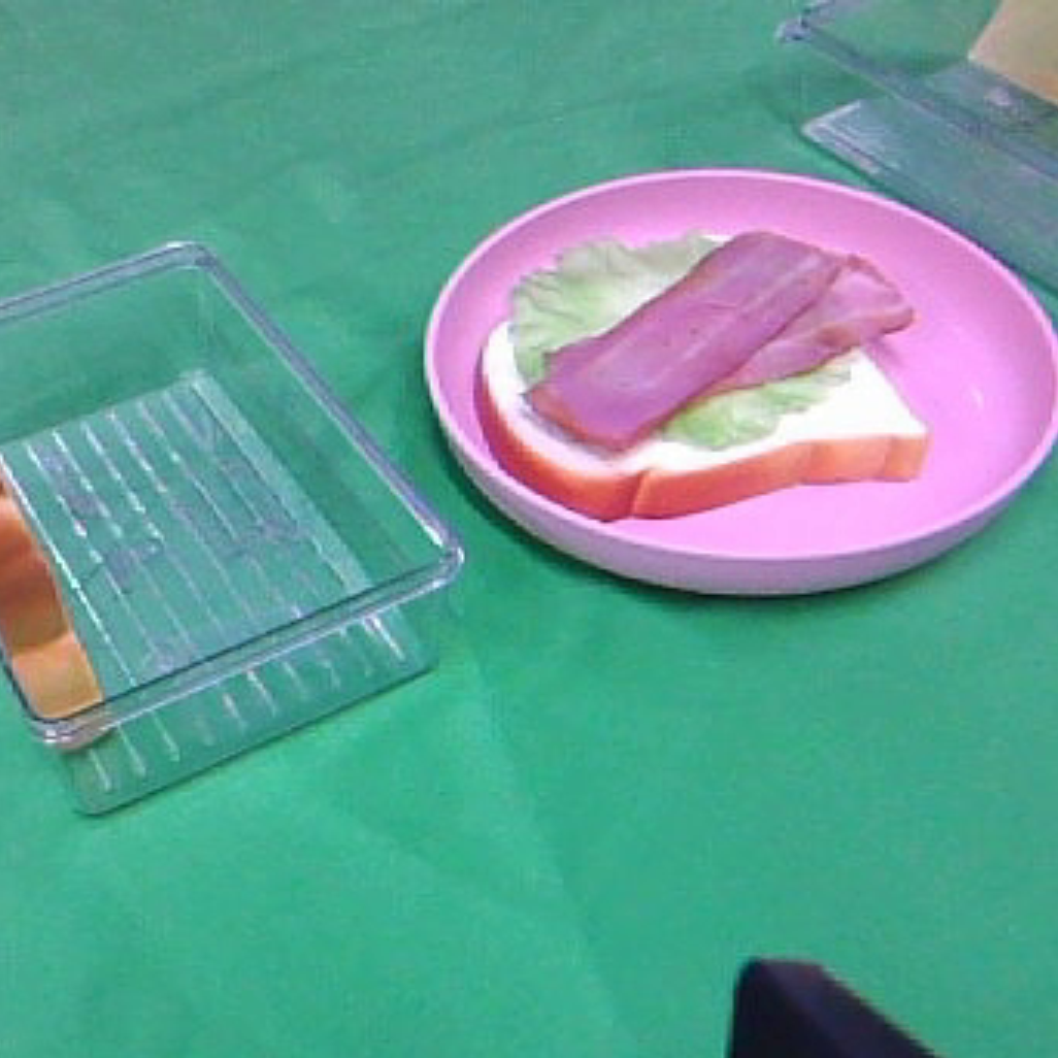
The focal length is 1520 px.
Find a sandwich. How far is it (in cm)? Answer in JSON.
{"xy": [688, 372], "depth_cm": 50.0}
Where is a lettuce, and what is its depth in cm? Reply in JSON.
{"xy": [598, 279], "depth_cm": 55.4}
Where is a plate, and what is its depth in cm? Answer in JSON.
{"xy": [982, 369], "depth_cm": 53.0}
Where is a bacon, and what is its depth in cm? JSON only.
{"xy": [610, 385], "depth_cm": 50.1}
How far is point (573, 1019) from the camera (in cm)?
39.2
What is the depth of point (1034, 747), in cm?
44.1
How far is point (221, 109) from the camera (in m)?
0.70
